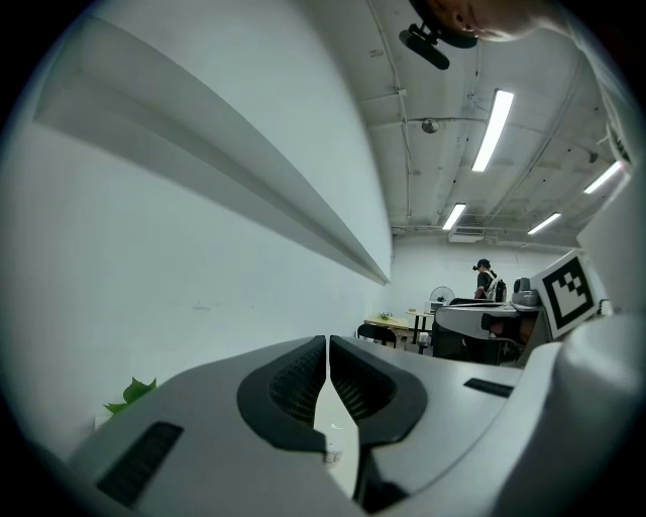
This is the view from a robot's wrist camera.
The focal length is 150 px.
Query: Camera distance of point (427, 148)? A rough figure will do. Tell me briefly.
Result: The z-distance from the camera to point (427, 148) is 180 cm.
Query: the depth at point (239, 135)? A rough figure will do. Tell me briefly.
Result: Along the camera's viewing axis, point (239, 135) is 29 cm out.
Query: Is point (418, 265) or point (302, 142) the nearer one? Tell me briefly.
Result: Point (418, 265) and point (302, 142) differ in depth, and the closer of them is point (302, 142).
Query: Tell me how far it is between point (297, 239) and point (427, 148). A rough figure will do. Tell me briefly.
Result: The distance separating point (297, 239) and point (427, 148) is roughly 262 cm.
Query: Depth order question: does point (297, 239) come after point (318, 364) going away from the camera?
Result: yes
